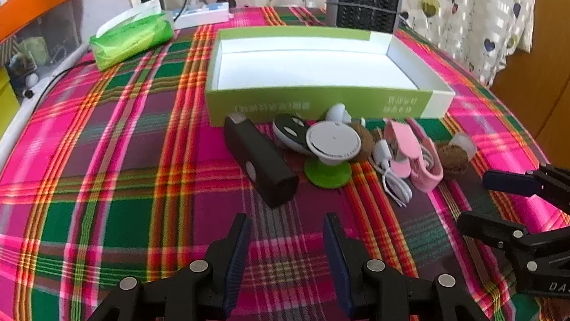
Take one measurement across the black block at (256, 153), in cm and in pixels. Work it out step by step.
Real size ≈ 7.0 cm
Edge pixels: (230, 115), (289, 201)
Apparent size = √((289 - 230)² + (201 - 115)²) = 104 px
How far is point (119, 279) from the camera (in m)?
0.105
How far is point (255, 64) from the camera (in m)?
0.266
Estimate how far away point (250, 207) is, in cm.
14.7
